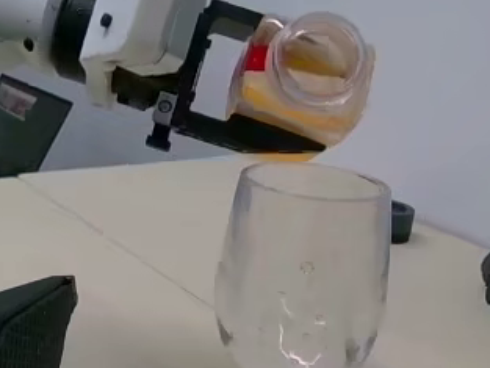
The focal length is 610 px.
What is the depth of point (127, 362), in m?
0.401
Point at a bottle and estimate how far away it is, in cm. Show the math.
Location: (302, 71)
Edges: (244, 52), (369, 92)
Span in pixels = sqrt((369 - 244)^2 + (92 - 52)^2) = 131 px
Real span ≈ 5.7 cm
Distance = focal length * real span / span in pixels = 610 * 5.7 / 131 = 26.5 cm
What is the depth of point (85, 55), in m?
0.250
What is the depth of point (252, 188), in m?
0.219
